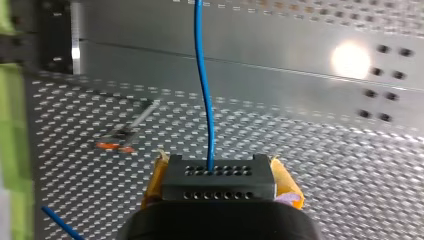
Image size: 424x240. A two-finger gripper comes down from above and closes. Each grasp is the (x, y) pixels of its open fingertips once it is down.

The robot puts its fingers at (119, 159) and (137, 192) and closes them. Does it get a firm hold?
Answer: No

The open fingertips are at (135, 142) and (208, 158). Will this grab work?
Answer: No

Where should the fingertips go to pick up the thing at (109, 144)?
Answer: [[110, 119], [133, 153]]

